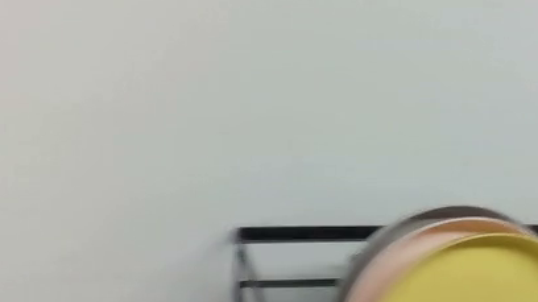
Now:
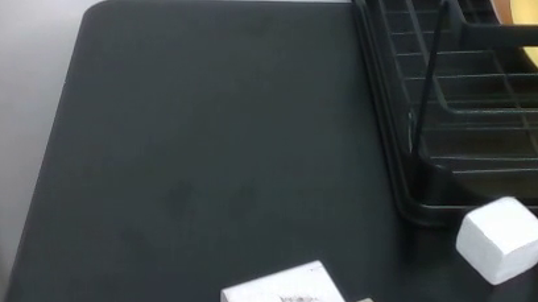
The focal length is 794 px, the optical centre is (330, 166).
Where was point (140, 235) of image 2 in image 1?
out of view
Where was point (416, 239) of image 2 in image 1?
out of view
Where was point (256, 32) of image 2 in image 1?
out of view
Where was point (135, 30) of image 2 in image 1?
out of view
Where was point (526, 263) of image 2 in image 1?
out of view
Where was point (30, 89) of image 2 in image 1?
out of view
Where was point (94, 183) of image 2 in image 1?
out of view
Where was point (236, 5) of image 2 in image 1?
out of view
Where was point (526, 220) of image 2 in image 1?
out of view
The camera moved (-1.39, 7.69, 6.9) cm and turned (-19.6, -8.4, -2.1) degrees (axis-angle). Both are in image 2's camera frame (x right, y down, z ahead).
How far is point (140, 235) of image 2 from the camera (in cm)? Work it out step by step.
In image 1: out of view, so can't triangulate
Estimated depth ≈ 46.3 cm
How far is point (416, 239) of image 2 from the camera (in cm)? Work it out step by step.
In image 1: out of view, so can't triangulate
Estimated depth ≈ 47.6 cm
